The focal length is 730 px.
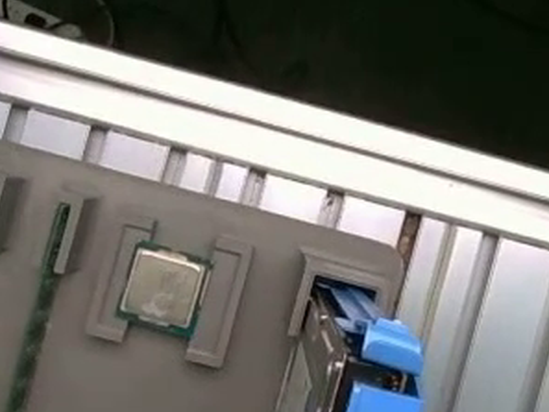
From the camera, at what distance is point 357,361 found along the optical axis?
20.5 cm

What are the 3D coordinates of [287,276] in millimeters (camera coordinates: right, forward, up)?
(7, 351, -33)

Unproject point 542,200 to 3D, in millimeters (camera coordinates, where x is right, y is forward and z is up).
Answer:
(134, 358, 3)

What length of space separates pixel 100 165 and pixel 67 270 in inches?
2.11

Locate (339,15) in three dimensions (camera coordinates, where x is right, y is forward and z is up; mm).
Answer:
(106, 1181, 311)

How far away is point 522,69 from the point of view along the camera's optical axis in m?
1.182

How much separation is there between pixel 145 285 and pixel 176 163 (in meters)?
0.062

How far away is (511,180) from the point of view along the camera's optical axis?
0.356 metres

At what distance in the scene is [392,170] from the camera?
0.359m

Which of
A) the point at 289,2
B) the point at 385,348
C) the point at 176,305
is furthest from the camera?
the point at 289,2

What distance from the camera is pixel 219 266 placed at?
34.3cm

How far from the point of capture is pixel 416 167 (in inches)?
14.14

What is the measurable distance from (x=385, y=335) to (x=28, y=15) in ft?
3.609

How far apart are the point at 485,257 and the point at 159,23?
0.935 meters

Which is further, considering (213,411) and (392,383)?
(213,411)

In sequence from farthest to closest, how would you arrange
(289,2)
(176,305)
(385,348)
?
(289,2)
(176,305)
(385,348)

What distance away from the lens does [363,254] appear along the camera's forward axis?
1.155 feet

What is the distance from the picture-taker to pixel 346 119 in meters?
0.358

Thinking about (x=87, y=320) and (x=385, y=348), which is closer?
(x=385, y=348)

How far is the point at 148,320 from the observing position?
0.342 m

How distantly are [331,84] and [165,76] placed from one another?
2.790ft

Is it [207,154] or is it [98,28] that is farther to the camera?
[98,28]

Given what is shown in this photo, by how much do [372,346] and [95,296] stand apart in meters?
0.184
